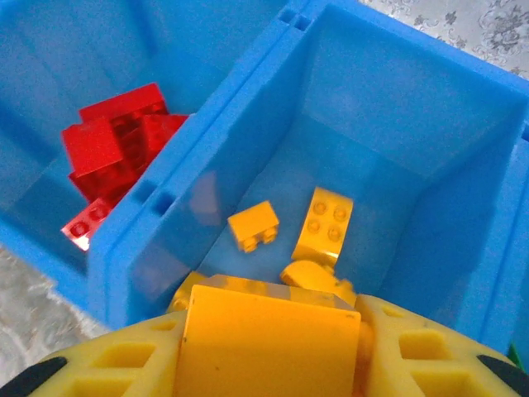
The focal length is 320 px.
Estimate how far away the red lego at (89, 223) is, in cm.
19.5
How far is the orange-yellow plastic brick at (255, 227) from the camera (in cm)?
22.5
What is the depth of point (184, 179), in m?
0.152
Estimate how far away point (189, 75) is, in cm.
30.5
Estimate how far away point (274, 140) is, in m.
0.260
